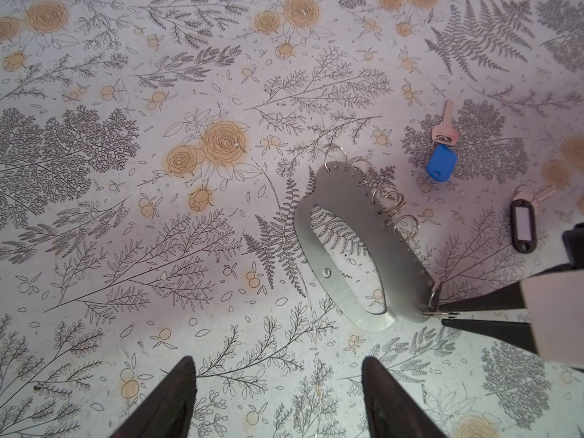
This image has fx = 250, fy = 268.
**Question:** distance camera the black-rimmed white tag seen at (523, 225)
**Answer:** Its depth is about 24.4 centimetres.

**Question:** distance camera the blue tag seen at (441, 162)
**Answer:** Its depth is about 24.1 centimetres.

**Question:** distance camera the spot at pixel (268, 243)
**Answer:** Its depth is about 21.3 centimetres.

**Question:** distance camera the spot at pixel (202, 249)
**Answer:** Its depth is about 20.5 centimetres.

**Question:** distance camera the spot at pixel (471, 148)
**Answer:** Its depth is about 26.1 centimetres.

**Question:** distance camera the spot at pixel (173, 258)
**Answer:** Its depth is about 20.0 centimetres.

